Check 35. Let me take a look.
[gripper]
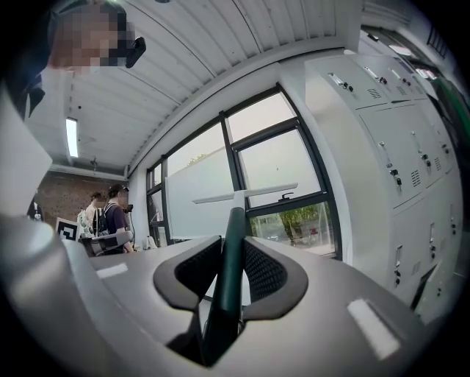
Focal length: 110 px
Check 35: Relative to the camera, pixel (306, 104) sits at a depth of 0.739m.
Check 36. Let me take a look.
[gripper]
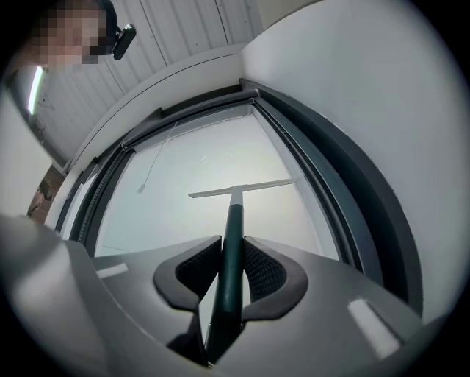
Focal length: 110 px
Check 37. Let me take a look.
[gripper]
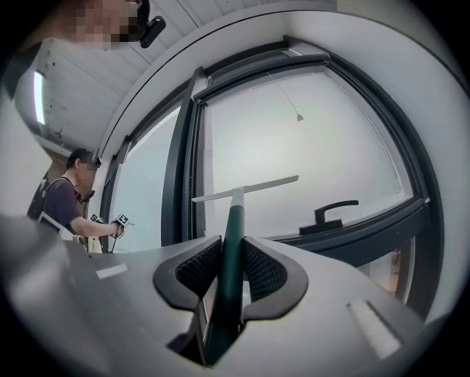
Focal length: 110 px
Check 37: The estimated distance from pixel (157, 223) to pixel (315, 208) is 0.701m.
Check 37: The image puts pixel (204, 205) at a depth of 0.418m.
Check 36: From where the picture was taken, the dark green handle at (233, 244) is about 0.105m away.
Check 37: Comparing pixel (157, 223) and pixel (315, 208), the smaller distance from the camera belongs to pixel (315, 208).
